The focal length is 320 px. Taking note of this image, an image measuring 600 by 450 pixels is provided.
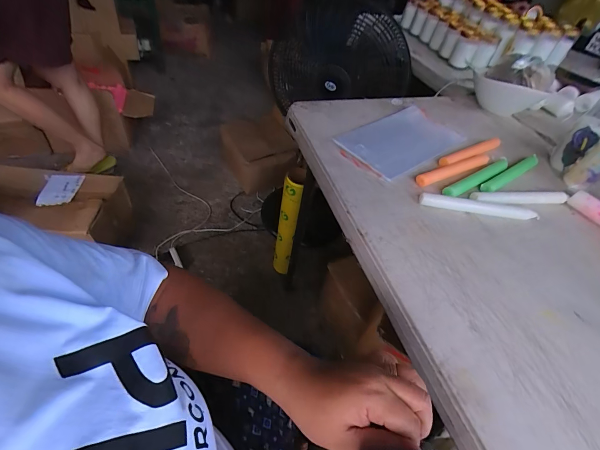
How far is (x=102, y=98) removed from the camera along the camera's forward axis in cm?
160.3

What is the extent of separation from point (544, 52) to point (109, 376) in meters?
1.357

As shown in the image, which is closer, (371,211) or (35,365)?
(35,365)

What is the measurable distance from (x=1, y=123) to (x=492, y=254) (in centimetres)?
198.9

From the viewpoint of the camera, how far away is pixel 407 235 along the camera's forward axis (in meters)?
0.496

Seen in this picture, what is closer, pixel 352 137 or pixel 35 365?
pixel 35 365

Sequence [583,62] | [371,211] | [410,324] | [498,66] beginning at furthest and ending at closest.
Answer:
[583,62] → [498,66] → [371,211] → [410,324]

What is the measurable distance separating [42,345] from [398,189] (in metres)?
0.527

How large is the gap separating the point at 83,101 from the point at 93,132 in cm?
13.6

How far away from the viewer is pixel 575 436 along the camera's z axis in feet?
1.099

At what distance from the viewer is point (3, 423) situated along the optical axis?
0.458ft

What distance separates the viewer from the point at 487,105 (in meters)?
0.842

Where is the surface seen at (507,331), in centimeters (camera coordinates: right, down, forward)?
(26.7, 13.7, 41.1)

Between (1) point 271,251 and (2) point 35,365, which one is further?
(1) point 271,251

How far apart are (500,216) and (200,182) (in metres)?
1.499

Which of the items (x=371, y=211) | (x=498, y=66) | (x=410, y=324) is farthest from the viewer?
(x=498, y=66)

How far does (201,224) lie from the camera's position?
1.450 meters

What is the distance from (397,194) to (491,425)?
1.153ft

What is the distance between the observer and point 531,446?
0.323m

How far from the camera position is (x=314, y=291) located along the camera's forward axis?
1.279 metres

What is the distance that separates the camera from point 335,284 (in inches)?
39.76

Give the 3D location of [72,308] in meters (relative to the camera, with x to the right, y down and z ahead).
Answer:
(-0.142, 0.052, 0.199)

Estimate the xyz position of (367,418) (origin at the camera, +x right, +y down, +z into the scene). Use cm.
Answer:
(5.0, 14.3, 23.6)
